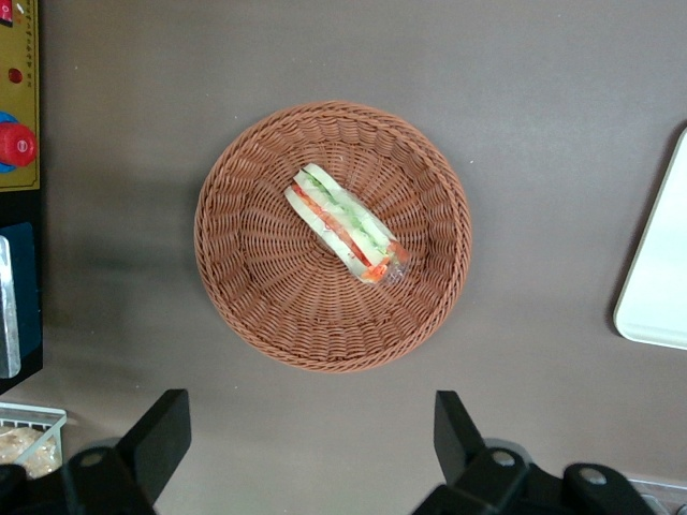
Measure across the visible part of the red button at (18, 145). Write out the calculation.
Physical size ≈ 4.4 cm
Opposite edges: (18, 122), (18, 166)
Size in the image = 166 - 122 = 44 px
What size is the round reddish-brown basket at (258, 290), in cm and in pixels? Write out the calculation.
Physical size ≈ 29.2 cm
Opposite edges: (194, 237), (470, 237)
Size in the image = 470 - 194 = 276 px
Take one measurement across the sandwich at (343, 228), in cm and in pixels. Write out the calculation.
Physical size ≈ 5.0 cm
Opposite edges: (326, 244), (366, 208)
Size in the image = √((366 - 326)² + (244 - 208)²) = 54 px
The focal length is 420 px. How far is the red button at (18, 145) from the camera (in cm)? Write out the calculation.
Depth = focal length · physical size / size in the image = 420 · 4.4 / 44 = 42.0 cm
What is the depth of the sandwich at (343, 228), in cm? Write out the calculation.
Depth = focal length · physical size / size in the image = 420 · 5.0 / 54 = 38.9 cm
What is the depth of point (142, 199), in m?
0.491
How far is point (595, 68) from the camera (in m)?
0.432
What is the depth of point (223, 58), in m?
0.446
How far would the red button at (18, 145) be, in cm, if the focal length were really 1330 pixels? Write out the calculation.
Depth = focal length · physical size / size in the image = 1330 · 4.4 / 44 = 133.0 cm
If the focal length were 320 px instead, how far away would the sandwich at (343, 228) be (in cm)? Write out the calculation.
Depth = focal length · physical size / size in the image = 320 · 5.0 / 54 = 29.6 cm
